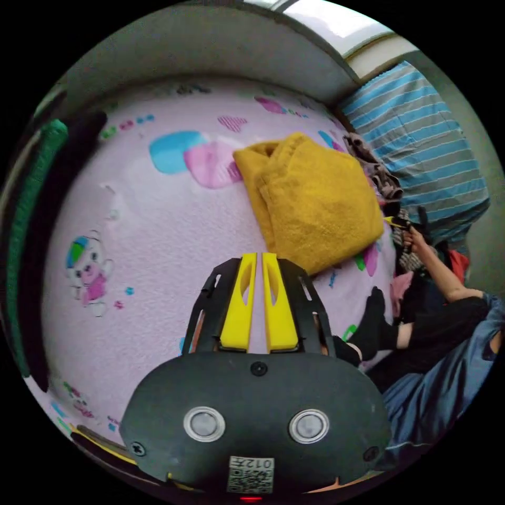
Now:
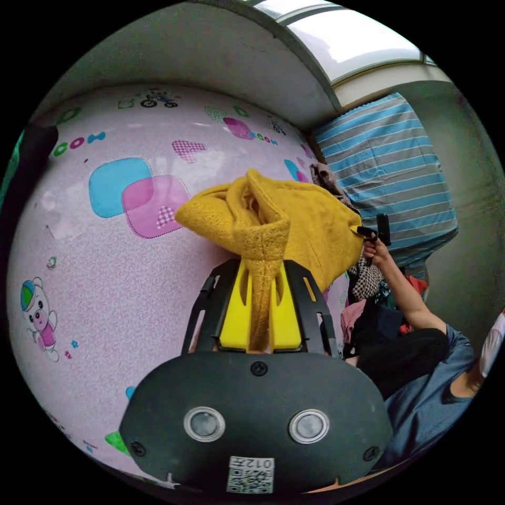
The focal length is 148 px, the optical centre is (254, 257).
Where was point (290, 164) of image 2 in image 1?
[324, 135]
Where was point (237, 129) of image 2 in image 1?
[270, 106]
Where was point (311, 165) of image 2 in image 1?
[343, 137]
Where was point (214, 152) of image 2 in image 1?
[256, 125]
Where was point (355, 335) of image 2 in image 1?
[404, 306]
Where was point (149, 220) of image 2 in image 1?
[212, 175]
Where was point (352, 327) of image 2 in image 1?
[401, 299]
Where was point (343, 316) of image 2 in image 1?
[392, 287]
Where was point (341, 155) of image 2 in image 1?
[371, 126]
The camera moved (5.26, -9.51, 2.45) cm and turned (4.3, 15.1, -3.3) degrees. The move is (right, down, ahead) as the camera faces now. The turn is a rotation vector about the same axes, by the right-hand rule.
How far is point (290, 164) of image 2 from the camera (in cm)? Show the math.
In image 1: (324, 135)
Lens distortion: too large to triangulate
Depth ≈ 70.2 cm
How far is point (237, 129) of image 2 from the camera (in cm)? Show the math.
In image 1: (270, 106)
Lens distortion: too large to triangulate
Depth ≈ 48.4 cm
